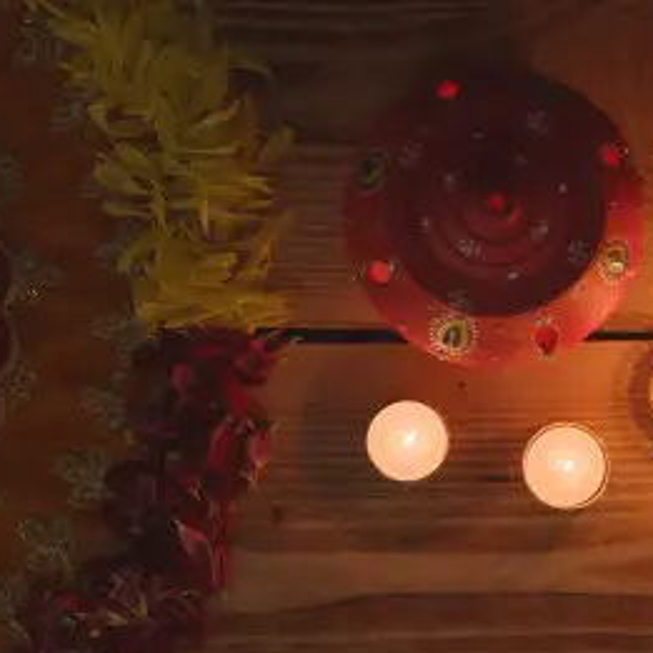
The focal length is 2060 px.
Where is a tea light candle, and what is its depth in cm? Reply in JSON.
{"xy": [566, 466], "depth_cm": 89.6}
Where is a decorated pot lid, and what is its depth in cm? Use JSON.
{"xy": [494, 216], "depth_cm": 84.5}
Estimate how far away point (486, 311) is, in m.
0.852
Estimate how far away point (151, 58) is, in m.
0.877
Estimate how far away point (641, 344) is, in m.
0.919
